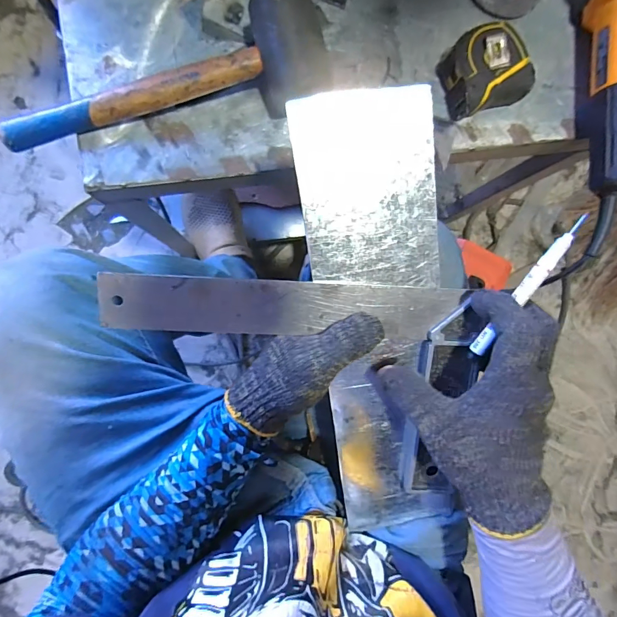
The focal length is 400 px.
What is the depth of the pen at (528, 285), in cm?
29.0
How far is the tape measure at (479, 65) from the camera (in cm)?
41.0
